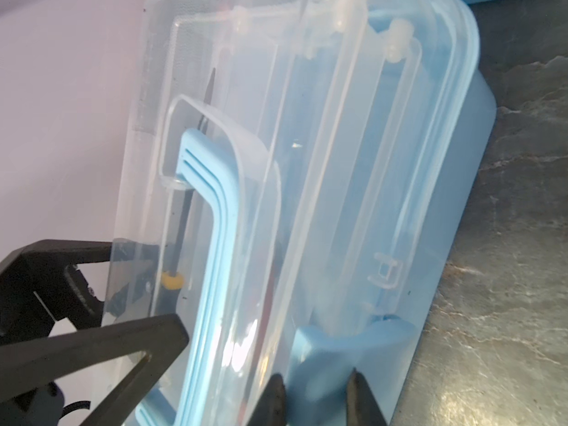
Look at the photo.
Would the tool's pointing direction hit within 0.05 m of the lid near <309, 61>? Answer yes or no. No
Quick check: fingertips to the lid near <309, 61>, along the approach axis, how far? 4.0 cm
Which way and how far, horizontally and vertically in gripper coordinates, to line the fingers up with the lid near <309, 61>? Left: 0.2 cm / up: 8.6 cm
